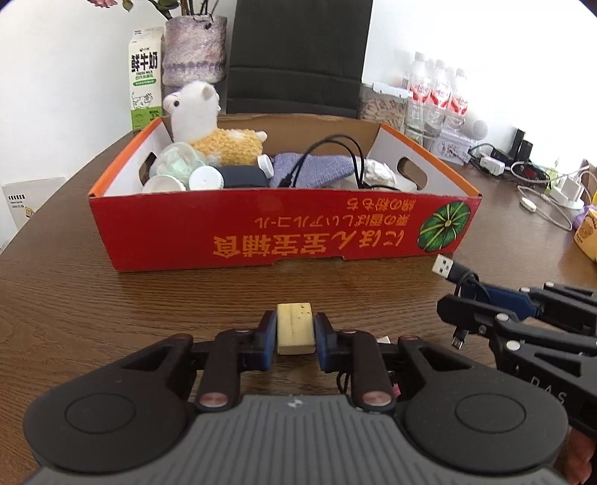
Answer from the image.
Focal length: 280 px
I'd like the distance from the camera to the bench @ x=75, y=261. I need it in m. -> 0.195 m
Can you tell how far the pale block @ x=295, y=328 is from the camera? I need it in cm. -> 14.2 cm
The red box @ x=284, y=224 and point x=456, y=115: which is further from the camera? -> Point x=456, y=115
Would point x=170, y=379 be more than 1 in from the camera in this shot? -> Yes
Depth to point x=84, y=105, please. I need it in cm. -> 51.1 cm
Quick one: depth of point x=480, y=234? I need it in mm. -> 302 mm
